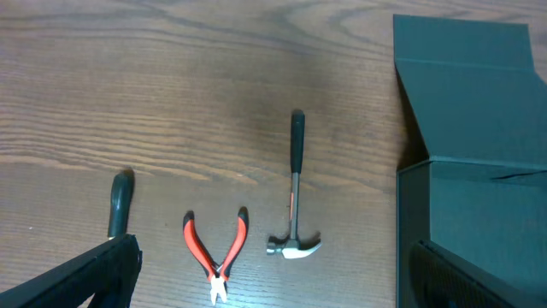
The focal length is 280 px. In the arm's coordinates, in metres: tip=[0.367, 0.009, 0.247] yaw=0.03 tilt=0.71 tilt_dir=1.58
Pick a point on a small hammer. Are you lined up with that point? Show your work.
Small hammer: at (285, 246)
Going straight down, the gripper lands at: (270, 234)
Gap right in the image ≈ 0.018 m
Gap up in the image ≈ -0.015 m
Image right, in the arm's axes = (cos(yaw), sin(yaw)) = (cos(0.03), sin(0.03)) = (1.000, 0.030)
Image up, in the arm's axes = (-sin(yaw), cos(yaw)) = (-0.030, 1.000)
Move = gap right * image right + gap up * image up = 0.018 * (1.000, 0.030) + (-0.015) * (-0.030, 1.000) = (0.018, -0.014) m
Goal = tip + move = (0.367, 0.009) + (0.018, -0.014) = (0.385, -0.005) m
Distance to move = sqrt(0.018^2 + (-0.014)^2) = 0.023 m
Lined up (within 0.02 m)? 0.023 >= 0.02, so no
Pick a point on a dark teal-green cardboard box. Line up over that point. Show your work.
Dark teal-green cardboard box: at (472, 192)
Going straight down, the gripper lands at: (270, 234)
Gap right in the image ≈ 0.258 m
Gap up in the image ≈ 0.051 m
Image right, in the arm's axes = (cos(yaw), sin(yaw)) = (cos(0.03), sin(0.03)) = (1.000, 0.030)
Image up, in the arm's axes = (-sin(yaw), cos(yaw)) = (-0.030, 1.000)
Move = gap right * image right + gap up * image up = 0.258 * (1.000, 0.030) + 0.051 * (-0.030, 1.000) = (0.256, 0.059) m
Goal = tip + move = (0.367, 0.009) + (0.256, 0.059) = (0.623, 0.068) m
Distance to move = sqrt(0.256^2 + 0.059^2) = 0.263 m
Lined up already (within 0.02 m)? 0.263 >= 0.02, so no
